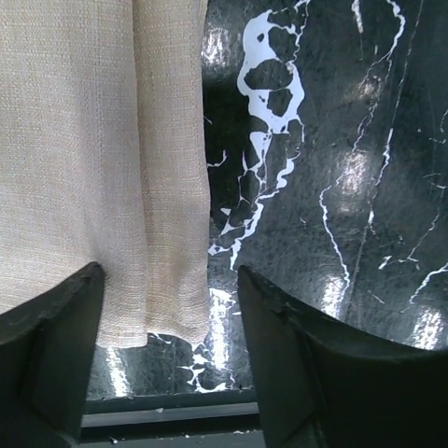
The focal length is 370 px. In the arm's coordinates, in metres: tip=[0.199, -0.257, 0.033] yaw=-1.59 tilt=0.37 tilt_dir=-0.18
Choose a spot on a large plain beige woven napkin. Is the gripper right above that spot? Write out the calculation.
Large plain beige woven napkin: at (40, 134)
Where the gripper would land: (172, 269)
Error right in the picture ≈ -0.048 m
Error up in the picture ≈ 0.054 m
Picture right, in the arm's axes = (cos(yaw), sin(yaw)) = (cos(-1.59), sin(-1.59)) = (-0.019, -1.000)
Picture up, in the arm's axes = (-sin(yaw), cos(yaw)) = (1.000, -0.019)
Move = error right × picture right + error up × picture up = -0.048 × (-0.019, -1.000) + 0.054 × (1.000, -0.019) = (0.055, 0.047) m
New position = tip + move = (0.199, -0.257) + (0.055, 0.047) = (0.254, -0.210) m
Length of the move = √(0.055² + 0.047²) = 0.072 m
Lined up (within 0.02 m)? 0.072 ≥ 0.02, so no
